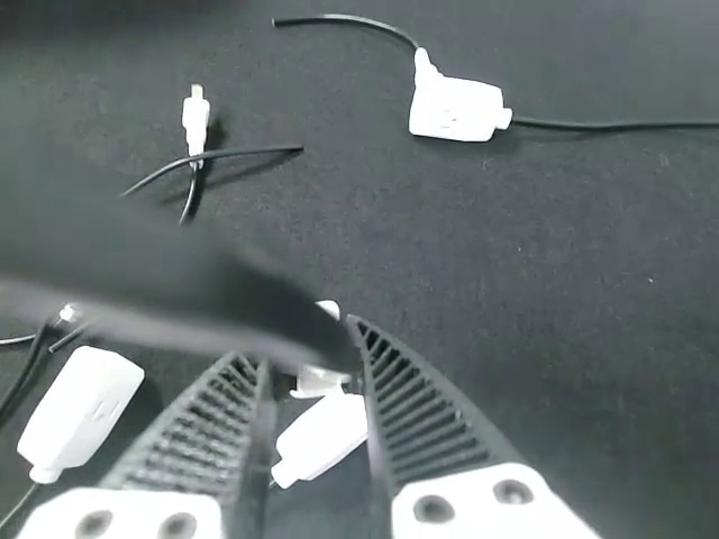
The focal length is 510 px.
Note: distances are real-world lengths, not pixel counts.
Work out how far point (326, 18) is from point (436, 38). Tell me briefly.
Straight-line distance, point (326, 18) to point (436, 38): 7.9 cm.

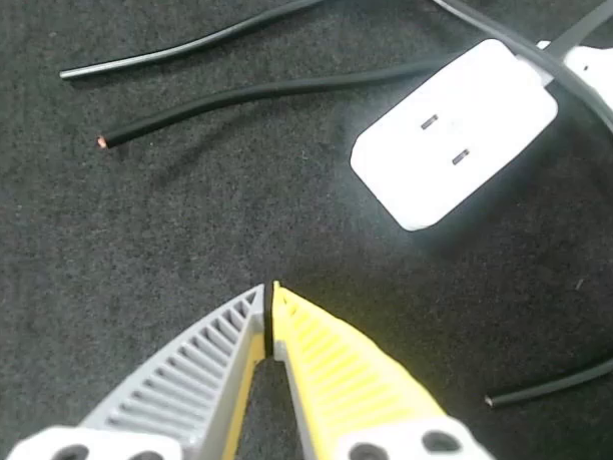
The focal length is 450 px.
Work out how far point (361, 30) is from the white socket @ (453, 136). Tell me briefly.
Straight-line distance, point (361, 30) to the white socket @ (453, 136): 4.9 cm.

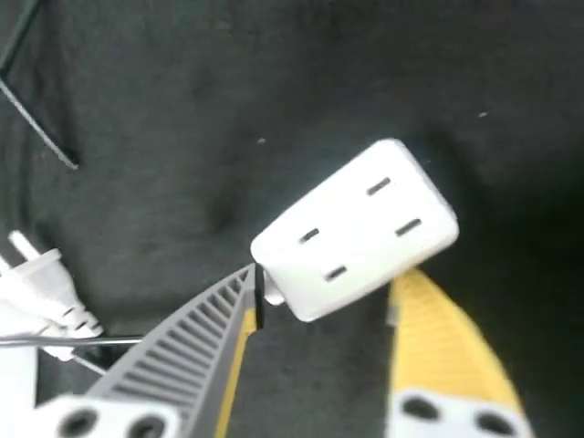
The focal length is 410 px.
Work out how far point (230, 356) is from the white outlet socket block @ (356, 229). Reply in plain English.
Straight-line distance, point (230, 356) to the white outlet socket block @ (356, 229): 4.5 cm.

